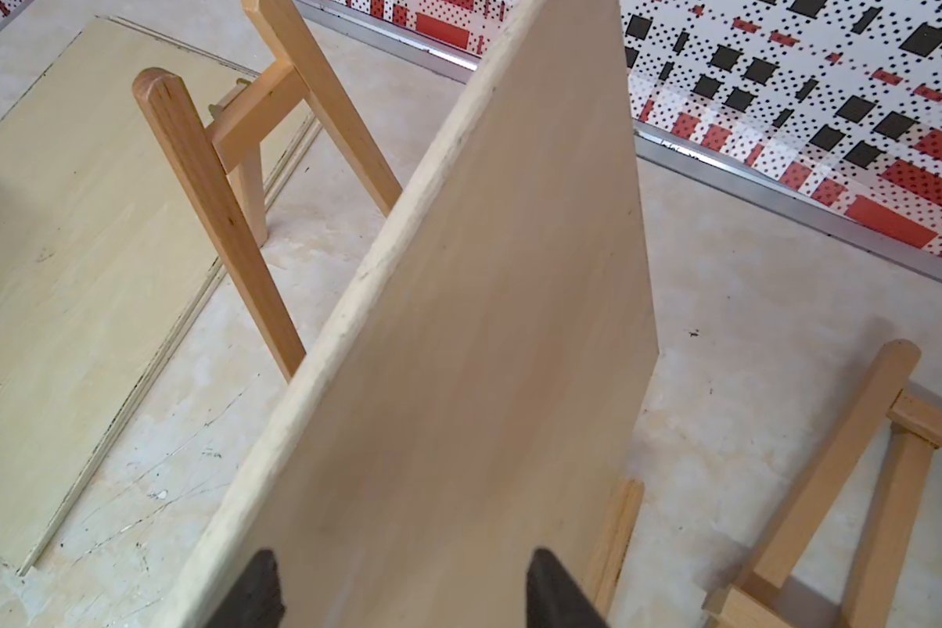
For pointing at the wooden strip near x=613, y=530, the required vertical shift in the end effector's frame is down.
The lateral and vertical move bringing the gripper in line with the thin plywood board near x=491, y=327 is 3 cm to the right and 0 cm up.
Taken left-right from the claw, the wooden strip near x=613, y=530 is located 14 cm to the right.
